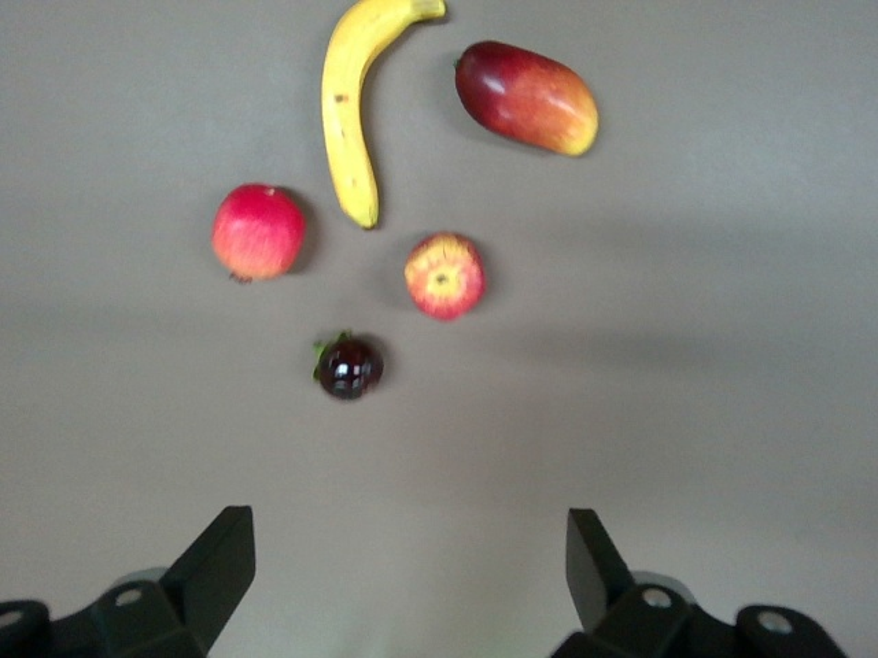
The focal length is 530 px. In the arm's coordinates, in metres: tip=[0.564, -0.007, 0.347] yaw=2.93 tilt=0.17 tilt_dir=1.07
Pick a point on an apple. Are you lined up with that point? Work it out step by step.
Apple: at (445, 274)
Going straight down, the gripper lands at: (447, 322)
Gap right in the image ~ -0.001 m
Gap up in the image ~ 0.042 m
Image right, in the arm's axes = (cos(yaw), sin(yaw)) = (cos(2.93), sin(2.93)) = (-0.978, 0.210)
Image up, in the arm's axes = (-sin(yaw), cos(yaw)) = (-0.210, -0.978)
Move = gap right * image right + gap up * image up = -0.001 * (-0.978, 0.210) + 0.042 * (-0.210, -0.978) = (-0.008, -0.041) m
New position = tip + move = (0.564, -0.007) + (-0.008, -0.041) = (0.556, -0.048) m
Distance to move = sqrt((-0.008)**2 + (-0.041)**2) = 0.042 m
Lined up (within 0.02 m)? 0.042 >= 0.02, so no
